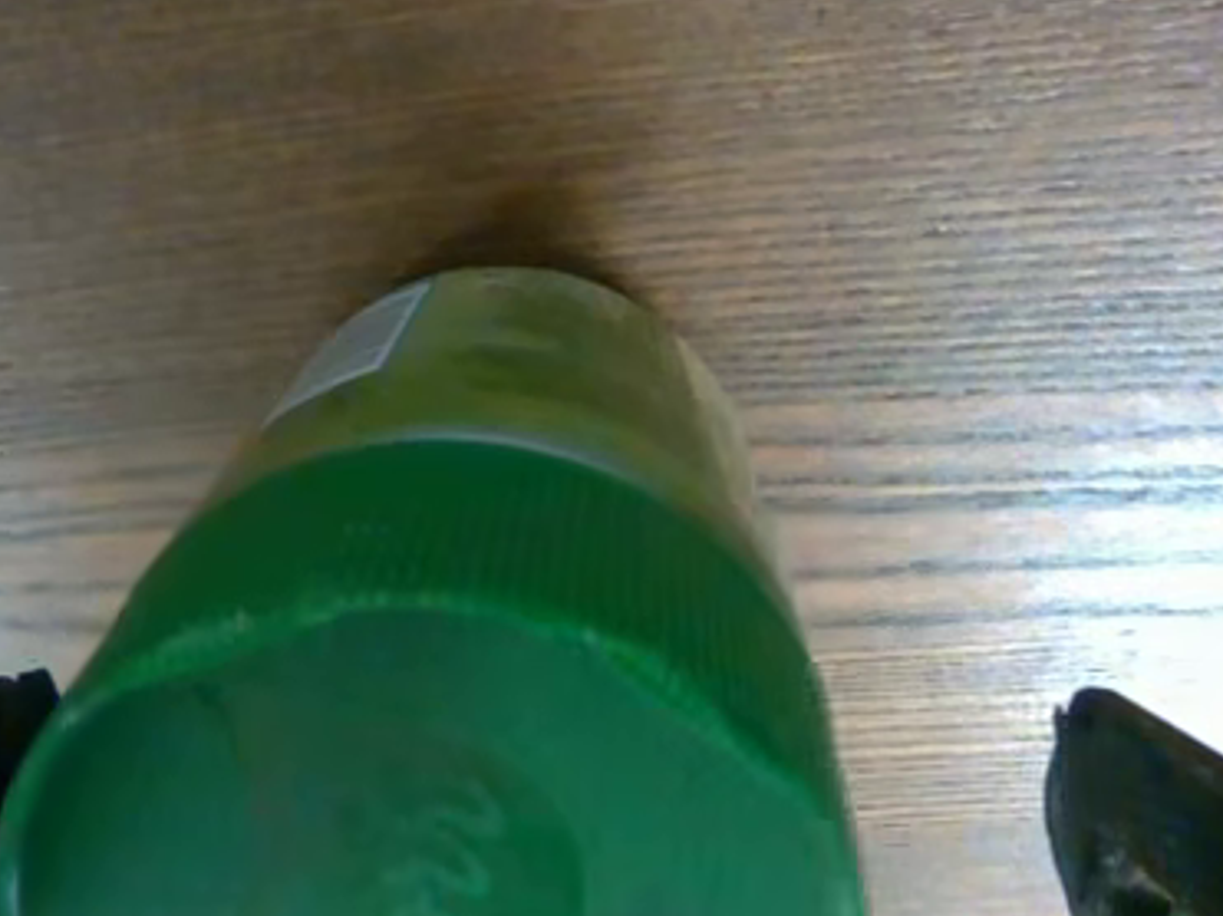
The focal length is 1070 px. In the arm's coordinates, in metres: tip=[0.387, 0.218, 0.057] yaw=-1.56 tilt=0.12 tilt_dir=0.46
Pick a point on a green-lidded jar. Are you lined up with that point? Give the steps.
Green-lidded jar: at (473, 627)
Spot straight below the gripper: (528, 747)
Offset right in the image ≈ -0.003 m
Offset up in the image ≈ 0.023 m
Image right, in the arm's axes = (cos(yaw), sin(yaw)) = (cos(-1.56), sin(-1.56)) = (0.011, -1.000)
Image up, in the arm's axes = (-sin(yaw), cos(yaw)) = (1.000, 0.011)
Move = offset right × image right + offset up × image up = -0.003 × (0.011, -1.000) + 0.023 × (1.000, 0.011) = (0.023, 0.003) m
New position = tip + move = (0.387, 0.218) + (0.023, 0.003) = (0.410, 0.221) m
Distance to move = √(0.023² + 0.003²) = 0.023 m
Lined up (within 0.02 m)? 0.023 ≥ 0.02, so no
